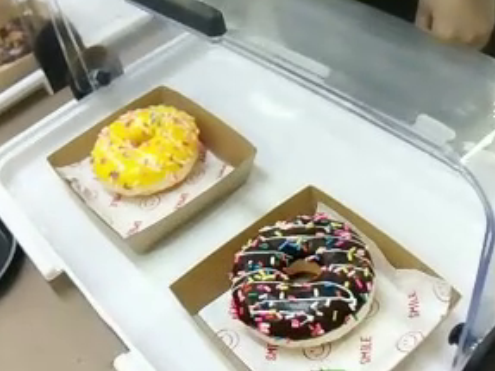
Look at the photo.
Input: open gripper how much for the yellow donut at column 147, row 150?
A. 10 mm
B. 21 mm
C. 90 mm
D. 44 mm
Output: C
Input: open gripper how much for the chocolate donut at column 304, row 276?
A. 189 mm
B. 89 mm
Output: B
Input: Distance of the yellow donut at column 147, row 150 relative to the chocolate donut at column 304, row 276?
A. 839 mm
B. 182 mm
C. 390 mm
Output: B
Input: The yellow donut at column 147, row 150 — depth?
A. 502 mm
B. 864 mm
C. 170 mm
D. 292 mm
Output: A
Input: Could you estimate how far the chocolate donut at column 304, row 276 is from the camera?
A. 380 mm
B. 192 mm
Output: A
